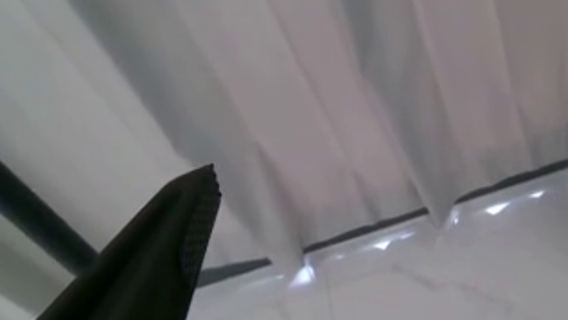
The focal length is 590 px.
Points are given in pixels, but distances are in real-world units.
distance from point (444, 137) to point (247, 304)	0.62 metres.
distance from point (133, 6) to point (527, 133)	0.86 metres.
distance from point (6, 247) to point (53, 36)	0.54 metres.
point (550, 72) range from camera	1.18 metres.
point (527, 133) depth from viewpoint	1.28 metres.
